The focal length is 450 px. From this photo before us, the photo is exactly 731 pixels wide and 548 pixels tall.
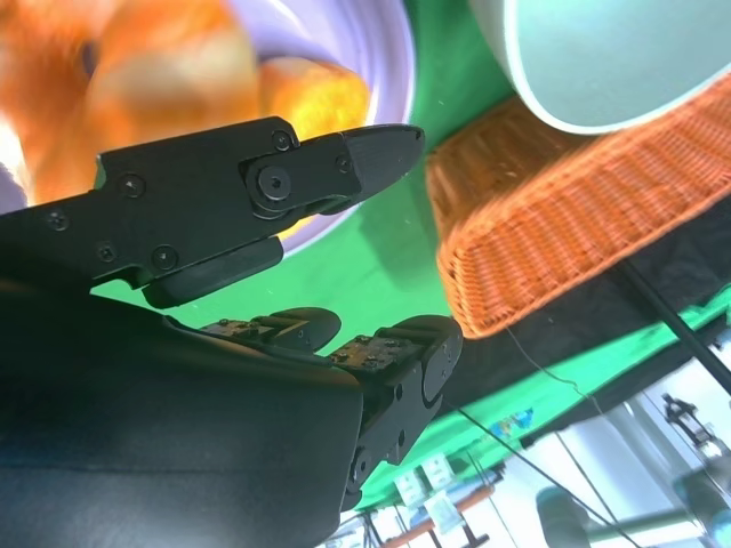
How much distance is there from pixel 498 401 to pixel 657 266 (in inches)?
15.20

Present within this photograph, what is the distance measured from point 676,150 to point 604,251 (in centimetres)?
11.2

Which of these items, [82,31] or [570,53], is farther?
[570,53]

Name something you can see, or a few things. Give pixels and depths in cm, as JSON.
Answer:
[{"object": "plate", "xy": [371, 63], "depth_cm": 22.3}]

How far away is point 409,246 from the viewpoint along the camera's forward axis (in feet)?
1.263

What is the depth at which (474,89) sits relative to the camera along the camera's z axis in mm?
277

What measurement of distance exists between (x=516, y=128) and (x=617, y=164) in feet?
0.582

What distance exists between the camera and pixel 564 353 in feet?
2.628

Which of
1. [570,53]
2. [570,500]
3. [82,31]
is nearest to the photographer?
[82,31]

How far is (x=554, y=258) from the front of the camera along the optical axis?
1.283 feet

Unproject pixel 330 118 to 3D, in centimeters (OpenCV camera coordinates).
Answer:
(-1.8, -6.9, 19.7)

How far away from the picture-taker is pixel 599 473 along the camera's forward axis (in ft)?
5.711

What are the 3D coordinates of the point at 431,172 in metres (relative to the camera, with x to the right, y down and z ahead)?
(0.041, -0.068, 0.304)

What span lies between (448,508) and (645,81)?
0.774 m

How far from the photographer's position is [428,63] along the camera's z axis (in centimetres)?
24.6

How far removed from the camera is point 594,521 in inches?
51.70

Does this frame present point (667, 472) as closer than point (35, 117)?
No

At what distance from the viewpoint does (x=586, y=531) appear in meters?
1.246
